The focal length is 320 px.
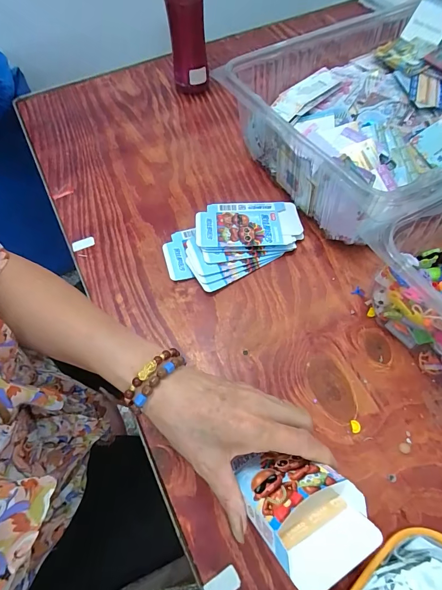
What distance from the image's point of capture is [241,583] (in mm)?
289

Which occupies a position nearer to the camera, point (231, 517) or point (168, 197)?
point (231, 517)

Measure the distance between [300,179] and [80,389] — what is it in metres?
0.415

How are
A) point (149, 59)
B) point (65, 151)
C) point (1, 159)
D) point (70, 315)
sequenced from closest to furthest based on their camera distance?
1. point (70, 315)
2. point (65, 151)
3. point (1, 159)
4. point (149, 59)

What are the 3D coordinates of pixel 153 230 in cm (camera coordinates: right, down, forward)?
(-10.3, -9.8, 49.5)

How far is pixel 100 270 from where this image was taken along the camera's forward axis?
1.514 ft

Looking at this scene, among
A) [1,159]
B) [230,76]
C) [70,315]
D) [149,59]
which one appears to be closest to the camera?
[70,315]

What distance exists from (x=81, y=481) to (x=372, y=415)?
0.335m

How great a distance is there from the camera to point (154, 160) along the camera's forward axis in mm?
577

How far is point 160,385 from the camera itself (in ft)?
0.846

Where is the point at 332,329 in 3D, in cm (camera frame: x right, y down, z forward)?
(13.8, 4.3, 40.4)

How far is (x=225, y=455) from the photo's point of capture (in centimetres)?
24.3

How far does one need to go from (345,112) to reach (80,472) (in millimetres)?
603

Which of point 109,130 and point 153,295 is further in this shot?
point 109,130

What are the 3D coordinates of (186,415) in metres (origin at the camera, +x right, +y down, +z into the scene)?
(-0.026, 0.092, 0.247)

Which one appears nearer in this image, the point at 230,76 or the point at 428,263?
the point at 428,263

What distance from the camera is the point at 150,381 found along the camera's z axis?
0.256 metres

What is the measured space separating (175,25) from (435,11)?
0.454m

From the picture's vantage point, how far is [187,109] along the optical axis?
66.1 centimetres

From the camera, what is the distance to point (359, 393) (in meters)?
0.367

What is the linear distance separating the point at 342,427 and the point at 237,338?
0.151 meters

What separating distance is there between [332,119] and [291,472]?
0.479 m

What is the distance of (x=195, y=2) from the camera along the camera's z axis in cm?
55.9
